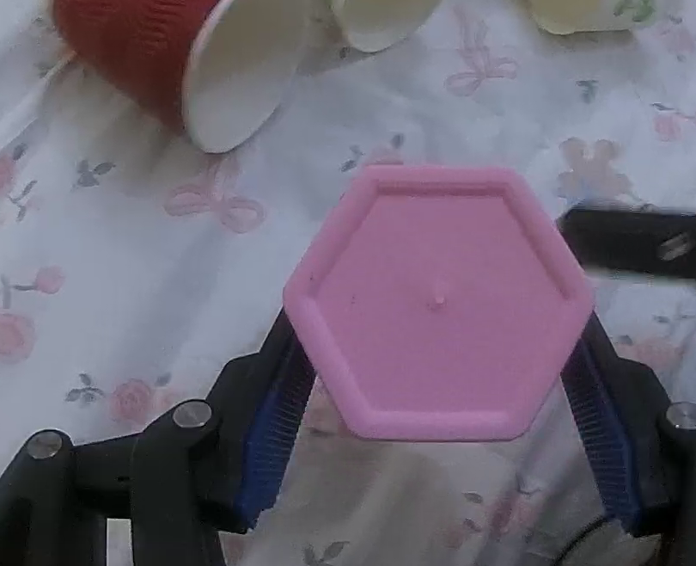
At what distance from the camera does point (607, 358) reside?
90 millimetres

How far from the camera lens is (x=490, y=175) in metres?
0.09

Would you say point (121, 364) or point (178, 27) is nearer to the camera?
point (178, 27)

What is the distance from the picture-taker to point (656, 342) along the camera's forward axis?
228 mm

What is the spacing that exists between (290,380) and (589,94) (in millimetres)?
276

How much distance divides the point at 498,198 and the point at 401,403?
38 millimetres

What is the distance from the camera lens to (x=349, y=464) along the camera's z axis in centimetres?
21.1

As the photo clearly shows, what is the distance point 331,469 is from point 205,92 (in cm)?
16.0

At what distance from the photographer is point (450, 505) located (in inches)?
8.07

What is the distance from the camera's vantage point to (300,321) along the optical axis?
86mm

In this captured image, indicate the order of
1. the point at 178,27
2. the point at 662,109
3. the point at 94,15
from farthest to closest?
the point at 662,109 > the point at 94,15 > the point at 178,27

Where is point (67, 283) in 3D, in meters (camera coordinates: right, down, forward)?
(-0.122, 0.006, 0.208)

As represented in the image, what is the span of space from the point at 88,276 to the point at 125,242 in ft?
0.08

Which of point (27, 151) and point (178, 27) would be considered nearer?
point (178, 27)

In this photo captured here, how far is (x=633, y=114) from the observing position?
28.5 centimetres

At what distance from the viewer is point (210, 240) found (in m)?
0.23

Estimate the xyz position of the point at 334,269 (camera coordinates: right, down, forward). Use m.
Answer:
(-0.002, -0.002, 0.088)

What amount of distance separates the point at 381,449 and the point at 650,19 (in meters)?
0.31

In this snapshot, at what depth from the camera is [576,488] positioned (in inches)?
8.22

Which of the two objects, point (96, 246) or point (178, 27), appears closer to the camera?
point (178, 27)

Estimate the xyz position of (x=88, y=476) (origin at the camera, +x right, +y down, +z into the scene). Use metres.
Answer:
(-0.044, 0.034, 0.078)

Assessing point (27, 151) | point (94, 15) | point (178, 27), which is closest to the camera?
point (178, 27)
